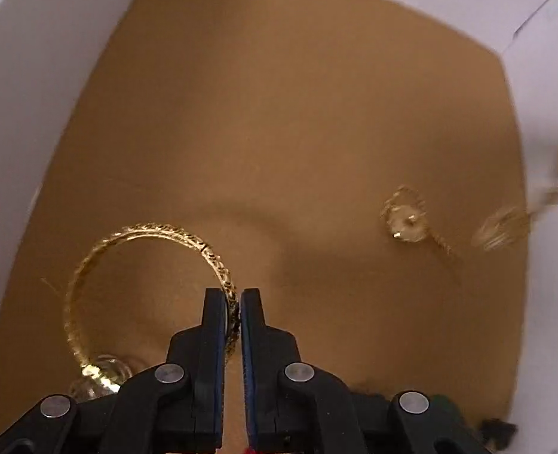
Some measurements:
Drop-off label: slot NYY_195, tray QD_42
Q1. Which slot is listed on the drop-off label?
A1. The slot is NYY_195.

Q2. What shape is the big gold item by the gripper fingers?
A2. It's a round hoop, like a bangle.

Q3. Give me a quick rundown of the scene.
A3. A dark two-fingered gripper is over a brown surface with pale sides around it, at a shiny gold ring-like piece. A couple of smaller gold items lie off to the right, the one nearest the edge looking blurry. Some dark green and red bits show along the bottom.

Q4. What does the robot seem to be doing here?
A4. Picking up gold-coloured jewelry

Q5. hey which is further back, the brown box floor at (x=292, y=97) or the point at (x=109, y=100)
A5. The brown box floor at (x=292, y=97)

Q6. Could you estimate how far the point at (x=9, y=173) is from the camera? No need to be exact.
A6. 12 centimeters

